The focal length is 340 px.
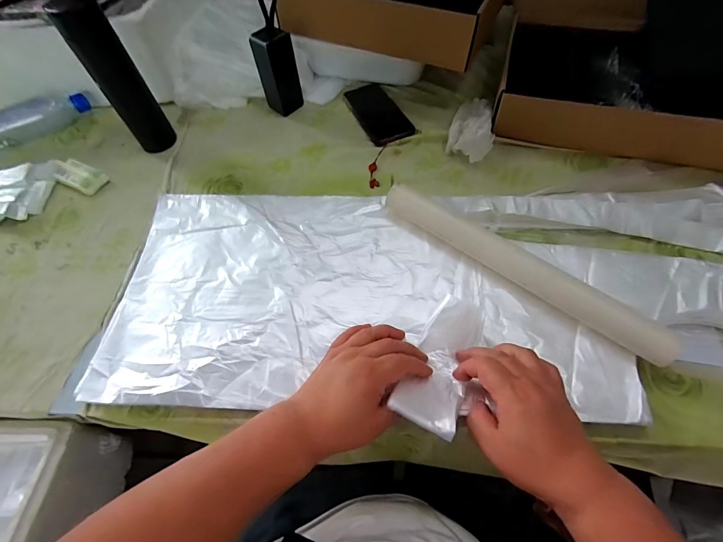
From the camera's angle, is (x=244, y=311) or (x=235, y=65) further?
(x=235, y=65)

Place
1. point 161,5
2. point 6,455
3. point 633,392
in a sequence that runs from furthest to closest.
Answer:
point 161,5, point 6,455, point 633,392

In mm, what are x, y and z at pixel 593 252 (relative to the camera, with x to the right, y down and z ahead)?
(297, -24, 437)

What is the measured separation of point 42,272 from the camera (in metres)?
0.503

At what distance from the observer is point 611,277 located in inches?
16.53

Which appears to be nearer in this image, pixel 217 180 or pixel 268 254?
pixel 268 254

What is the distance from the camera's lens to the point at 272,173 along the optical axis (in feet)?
1.893

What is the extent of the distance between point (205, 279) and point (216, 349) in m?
0.104

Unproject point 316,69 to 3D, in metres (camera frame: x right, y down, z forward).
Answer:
(-0.091, -0.413, 0.701)

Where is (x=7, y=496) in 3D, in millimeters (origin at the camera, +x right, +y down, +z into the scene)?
(-471, 300, 454)

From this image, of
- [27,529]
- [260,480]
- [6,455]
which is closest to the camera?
[260,480]

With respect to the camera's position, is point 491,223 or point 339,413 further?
point 491,223

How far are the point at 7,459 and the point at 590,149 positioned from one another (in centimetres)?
98.6

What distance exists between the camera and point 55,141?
661mm

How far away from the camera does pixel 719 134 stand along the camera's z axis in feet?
1.567

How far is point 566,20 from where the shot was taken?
638 mm

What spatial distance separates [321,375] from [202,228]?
1.009 feet

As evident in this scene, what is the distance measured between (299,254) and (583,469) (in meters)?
0.370

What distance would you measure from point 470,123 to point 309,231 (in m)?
0.324

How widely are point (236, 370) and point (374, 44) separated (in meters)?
0.622

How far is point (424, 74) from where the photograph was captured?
70.4 centimetres

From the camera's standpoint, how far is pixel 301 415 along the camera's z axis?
0.305 metres

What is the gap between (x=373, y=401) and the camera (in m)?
0.315
